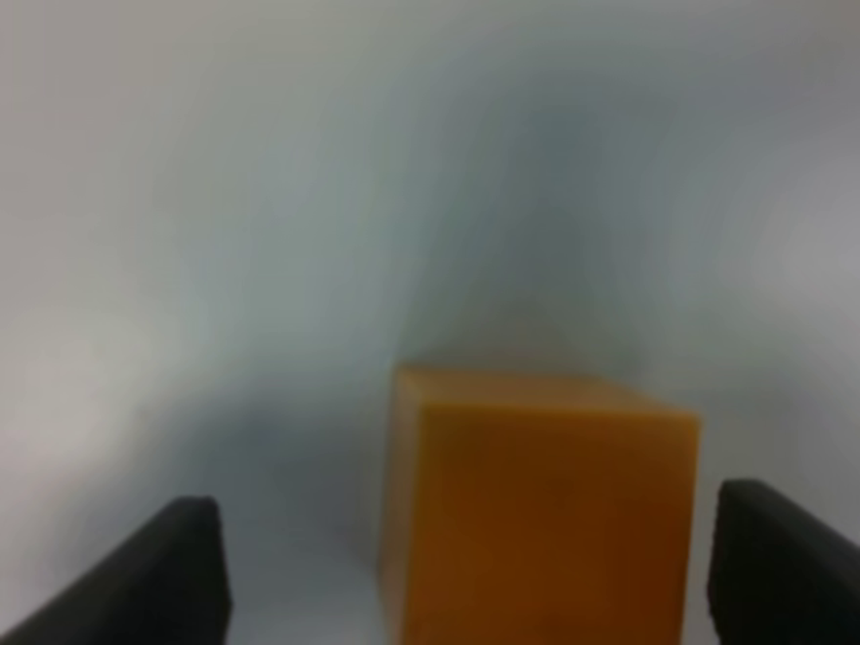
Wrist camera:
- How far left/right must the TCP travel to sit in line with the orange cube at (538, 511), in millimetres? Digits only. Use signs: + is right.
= +12
